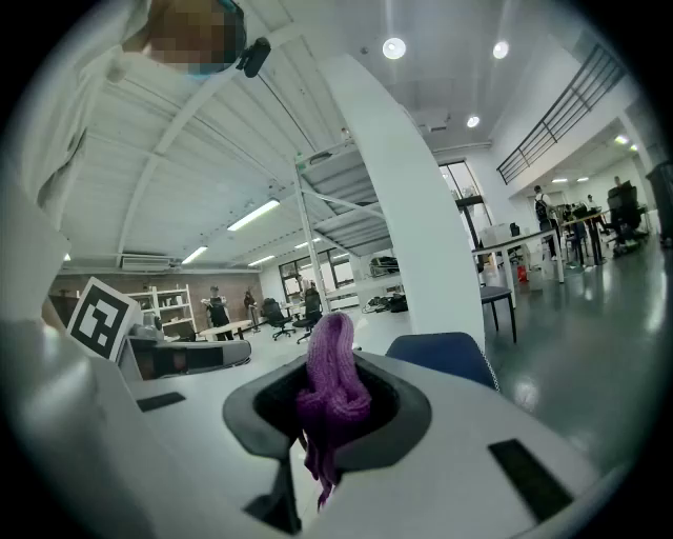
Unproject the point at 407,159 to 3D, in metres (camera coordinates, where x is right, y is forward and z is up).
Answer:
(0.279, 0.502, 0.430)

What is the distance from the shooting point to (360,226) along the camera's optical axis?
3.773 feet

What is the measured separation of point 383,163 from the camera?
21.40 inches

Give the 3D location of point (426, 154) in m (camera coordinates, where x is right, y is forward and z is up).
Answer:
(0.347, 0.470, 0.444)

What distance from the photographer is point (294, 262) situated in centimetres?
445.7

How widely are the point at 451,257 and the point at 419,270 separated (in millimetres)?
121

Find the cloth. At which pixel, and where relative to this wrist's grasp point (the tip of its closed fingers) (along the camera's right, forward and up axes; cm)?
(329, 384), offset (0.4, -2.9, -1.0)

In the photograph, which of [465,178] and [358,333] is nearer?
[358,333]

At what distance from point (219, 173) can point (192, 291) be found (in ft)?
12.623

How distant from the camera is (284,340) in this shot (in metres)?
3.301

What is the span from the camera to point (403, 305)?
1490 mm

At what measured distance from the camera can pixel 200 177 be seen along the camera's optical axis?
161.9 cm

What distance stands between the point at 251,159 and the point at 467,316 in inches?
101.53

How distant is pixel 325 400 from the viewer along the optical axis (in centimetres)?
7.2

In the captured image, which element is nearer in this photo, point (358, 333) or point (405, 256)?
point (405, 256)

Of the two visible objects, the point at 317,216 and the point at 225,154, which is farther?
the point at 317,216

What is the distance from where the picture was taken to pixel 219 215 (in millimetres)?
2595

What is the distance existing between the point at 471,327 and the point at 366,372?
60.2 cm
